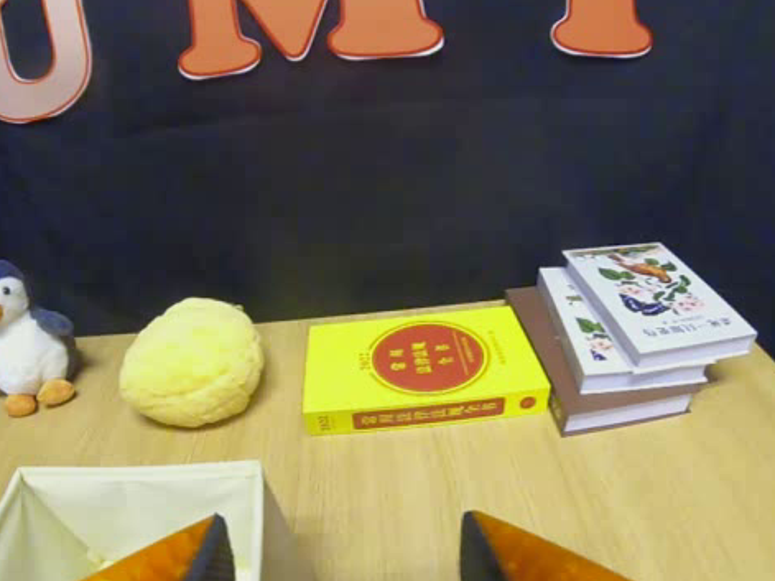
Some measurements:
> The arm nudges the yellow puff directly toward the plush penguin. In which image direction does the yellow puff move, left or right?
Left.
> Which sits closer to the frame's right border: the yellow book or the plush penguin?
The yellow book.
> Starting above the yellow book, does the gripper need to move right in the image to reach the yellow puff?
No.
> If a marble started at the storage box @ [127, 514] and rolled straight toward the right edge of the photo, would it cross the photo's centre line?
Yes.
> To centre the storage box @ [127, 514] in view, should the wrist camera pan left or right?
Left.
